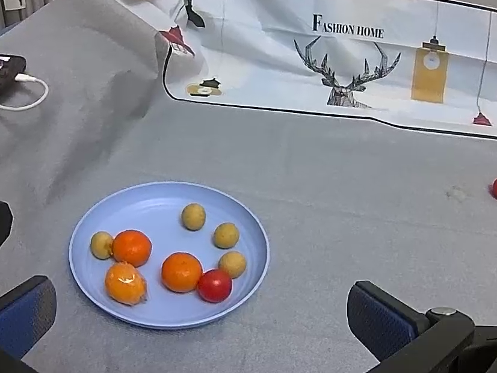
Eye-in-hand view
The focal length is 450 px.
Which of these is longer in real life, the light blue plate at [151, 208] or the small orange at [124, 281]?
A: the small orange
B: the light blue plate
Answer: B
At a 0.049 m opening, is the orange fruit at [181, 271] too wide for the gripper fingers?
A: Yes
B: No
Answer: B
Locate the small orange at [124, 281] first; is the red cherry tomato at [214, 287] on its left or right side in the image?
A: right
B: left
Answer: A
